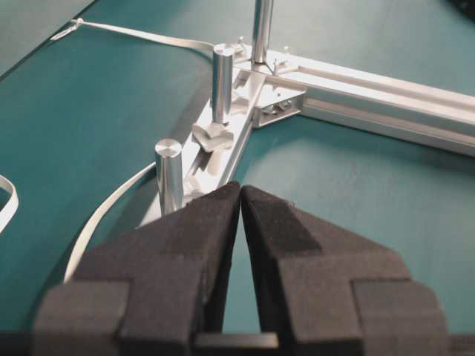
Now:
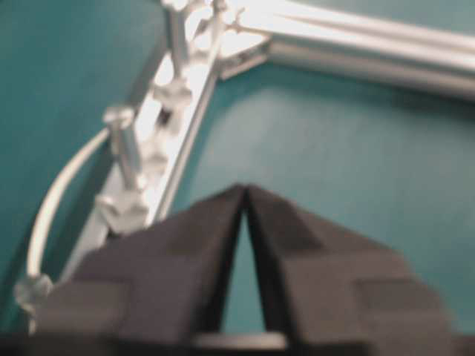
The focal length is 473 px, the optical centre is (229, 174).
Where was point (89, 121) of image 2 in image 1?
[129, 158]
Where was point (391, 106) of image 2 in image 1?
[419, 162]
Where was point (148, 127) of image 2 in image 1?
[187, 166]
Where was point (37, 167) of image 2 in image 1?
[78, 198]
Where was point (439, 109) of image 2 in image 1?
[467, 168]
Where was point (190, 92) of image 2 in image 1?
[231, 134]
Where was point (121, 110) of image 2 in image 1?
[170, 142]
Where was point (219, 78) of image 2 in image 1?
[254, 127]
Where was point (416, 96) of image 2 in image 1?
[444, 155]
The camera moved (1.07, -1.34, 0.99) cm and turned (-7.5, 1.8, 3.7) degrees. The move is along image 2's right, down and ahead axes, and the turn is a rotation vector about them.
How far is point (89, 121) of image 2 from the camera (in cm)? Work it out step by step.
Same point in image 1: (129, 158)
Lens distortion: small
Corrected for the turn = (129, 158) rotated by (7.5, -1.8, -3.7) degrees = (109, 102)
Shift in x = 109 - 89 = 20 px
Pixels from centre = 109 - 229 = -120 px
Depth = (focal length * move right - pixels from centre * move ahead) / shift = (473 * 1.07 - (-120) * 0.99) / 20 = (506.11 - (-118.8)) / 20 = 624.91 / 20 = 31.2 cm
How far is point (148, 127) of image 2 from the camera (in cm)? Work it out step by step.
Same point in image 1: (187, 166)
Lens distortion: small
Corrected for the turn = (187, 166) rotated by (7.5, -1.8, -3.7) degrees = (169, 107)
Shift in x = 169 - 148 = 21 px
Pixels from centre = 169 - 229 = -60 px
Depth = (focal length * move right - pixels from centre * move ahead) / shift = (473 * 1.07 - (-60) * 0.99) / 21 = (506.11 - (-59.4)) / 21 = 565.51 / 21 = 26.9 cm
